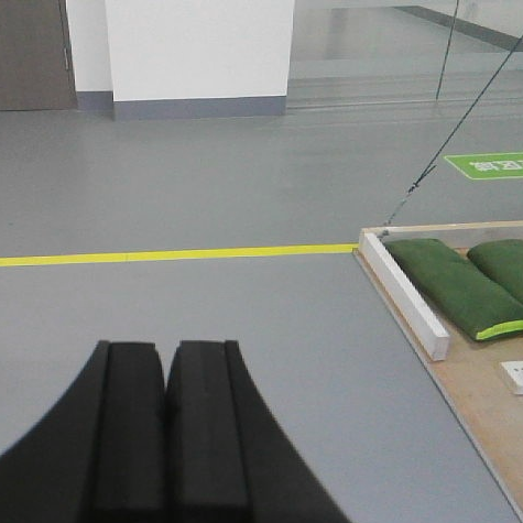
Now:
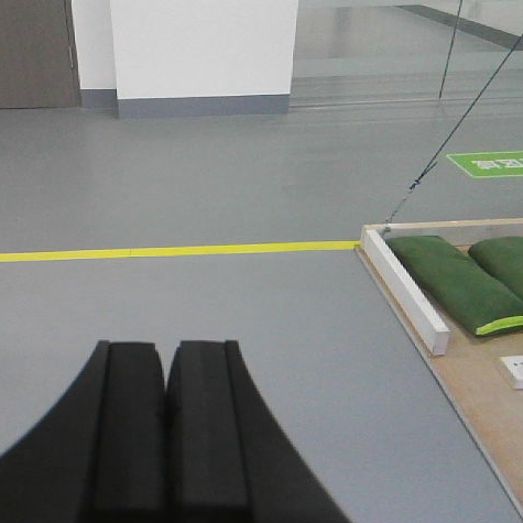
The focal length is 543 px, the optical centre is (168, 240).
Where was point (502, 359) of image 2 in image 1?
[503, 364]
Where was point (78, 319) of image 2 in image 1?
[74, 325]
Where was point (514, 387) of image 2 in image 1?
[515, 392]
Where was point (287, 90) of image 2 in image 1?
[284, 92]
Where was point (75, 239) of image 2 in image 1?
[70, 243]
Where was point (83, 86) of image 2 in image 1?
[78, 88]
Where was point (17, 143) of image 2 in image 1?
[12, 146]
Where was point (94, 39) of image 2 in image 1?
[89, 40]
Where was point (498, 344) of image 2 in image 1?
[498, 349]
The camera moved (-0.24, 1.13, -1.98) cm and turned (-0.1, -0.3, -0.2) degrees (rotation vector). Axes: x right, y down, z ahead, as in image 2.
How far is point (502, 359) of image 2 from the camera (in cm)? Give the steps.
Same point in image 1: (503, 364)
Lens distortion: small
Corrected for the turn = (503, 364) rotated by (0.1, 0.3, 0.2) degrees = (506, 365)
Shift in y = 365 - 359 = 6 px, too small to triangulate
Depth by eye ≈ 129.8 cm
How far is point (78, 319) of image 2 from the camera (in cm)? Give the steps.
Same point in image 1: (74, 325)
Lens distortion: small
Corrected for the turn = (74, 325) rotated by (0.1, 0.3, 0.2) degrees = (77, 324)
Shift in y = 324 - 319 = 5 px, too small to triangulate
Depth by eye ≈ 153.8 cm
